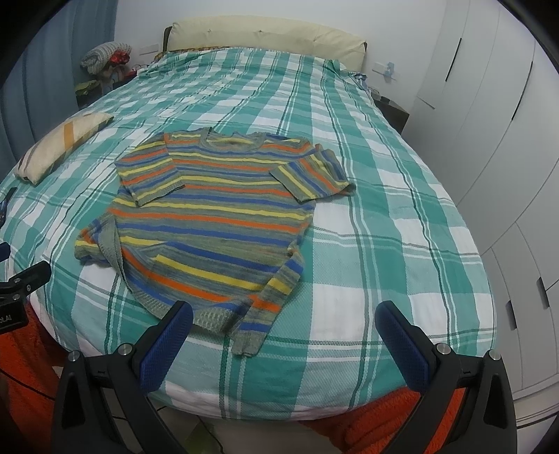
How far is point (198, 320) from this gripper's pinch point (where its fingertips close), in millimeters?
145

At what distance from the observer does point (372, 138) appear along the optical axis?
0.627m

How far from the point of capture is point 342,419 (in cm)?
23.5

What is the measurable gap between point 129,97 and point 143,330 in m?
1.214

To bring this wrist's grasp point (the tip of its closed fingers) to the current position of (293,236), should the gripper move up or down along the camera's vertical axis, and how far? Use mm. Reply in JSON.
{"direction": "up", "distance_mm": 44}

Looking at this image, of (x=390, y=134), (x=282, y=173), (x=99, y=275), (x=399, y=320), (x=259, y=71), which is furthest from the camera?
(x=259, y=71)

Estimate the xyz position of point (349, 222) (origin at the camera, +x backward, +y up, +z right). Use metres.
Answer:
(-0.366, 0.032, 0.117)

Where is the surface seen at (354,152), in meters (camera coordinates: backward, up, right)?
(-0.529, 0.242, 0.194)

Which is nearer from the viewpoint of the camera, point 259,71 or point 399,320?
point 399,320

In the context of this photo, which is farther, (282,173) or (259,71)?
(259,71)

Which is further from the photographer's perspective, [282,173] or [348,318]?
[282,173]

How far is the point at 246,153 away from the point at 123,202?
27.5 cm

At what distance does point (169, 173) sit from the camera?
1.213ft

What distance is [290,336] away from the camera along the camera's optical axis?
24.2cm

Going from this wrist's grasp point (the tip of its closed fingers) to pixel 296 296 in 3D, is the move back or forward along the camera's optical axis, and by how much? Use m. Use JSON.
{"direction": "forward", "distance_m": 0.140}

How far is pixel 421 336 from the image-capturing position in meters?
0.073

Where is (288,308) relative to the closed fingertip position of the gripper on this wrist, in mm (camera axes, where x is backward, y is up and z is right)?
(-129, -47, 6)

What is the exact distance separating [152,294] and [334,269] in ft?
0.824

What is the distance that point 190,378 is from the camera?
0.684 feet

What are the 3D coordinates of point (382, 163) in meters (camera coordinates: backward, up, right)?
(-0.518, 0.213, 0.270)

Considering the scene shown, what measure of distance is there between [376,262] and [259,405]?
0.272m

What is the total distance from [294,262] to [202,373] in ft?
0.621

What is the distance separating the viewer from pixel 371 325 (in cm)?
26.0

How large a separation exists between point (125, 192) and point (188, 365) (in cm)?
32.5

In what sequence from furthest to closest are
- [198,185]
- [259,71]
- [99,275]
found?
[259,71]
[198,185]
[99,275]

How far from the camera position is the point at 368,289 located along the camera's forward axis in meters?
0.289

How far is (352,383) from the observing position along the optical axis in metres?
0.228
